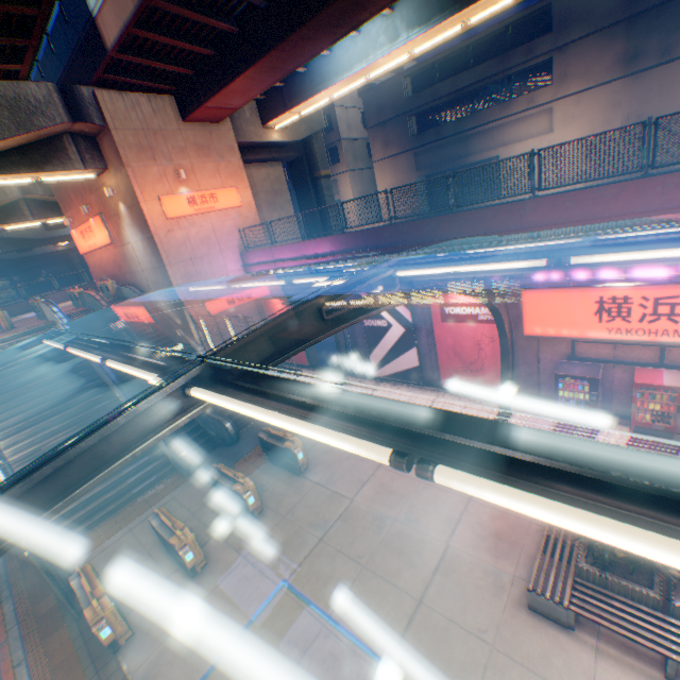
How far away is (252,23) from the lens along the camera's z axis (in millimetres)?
12375

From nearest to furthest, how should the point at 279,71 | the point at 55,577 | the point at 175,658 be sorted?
the point at 175,658, the point at 55,577, the point at 279,71

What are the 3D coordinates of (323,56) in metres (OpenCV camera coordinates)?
(-0.81, -13.96, 16.77)

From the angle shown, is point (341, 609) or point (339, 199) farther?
point (339, 199)

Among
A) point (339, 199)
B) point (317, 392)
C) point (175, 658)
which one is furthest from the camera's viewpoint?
point (339, 199)

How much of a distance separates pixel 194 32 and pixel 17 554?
64.3ft

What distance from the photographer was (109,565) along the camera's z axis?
33.1 feet

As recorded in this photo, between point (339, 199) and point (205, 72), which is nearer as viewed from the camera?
point (205, 72)

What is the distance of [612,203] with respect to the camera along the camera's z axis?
29.0 ft

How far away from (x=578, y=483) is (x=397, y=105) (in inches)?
1446

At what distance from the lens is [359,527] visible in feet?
30.7

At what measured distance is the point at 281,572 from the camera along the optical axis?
868 cm

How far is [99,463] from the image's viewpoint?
8.64ft

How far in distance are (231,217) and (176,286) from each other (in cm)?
1101

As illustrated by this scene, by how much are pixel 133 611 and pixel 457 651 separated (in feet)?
25.7

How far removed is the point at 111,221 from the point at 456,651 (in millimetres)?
23061

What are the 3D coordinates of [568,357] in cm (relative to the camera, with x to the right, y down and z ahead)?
(734, 56, 1091)

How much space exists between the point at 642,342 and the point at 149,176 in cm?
2013

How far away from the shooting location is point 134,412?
8.96ft

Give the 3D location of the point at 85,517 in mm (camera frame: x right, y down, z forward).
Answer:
(-8894, 6220, 11883)

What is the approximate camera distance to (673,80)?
805 inches

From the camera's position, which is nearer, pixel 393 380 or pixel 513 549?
pixel 513 549

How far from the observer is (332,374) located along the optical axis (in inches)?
735
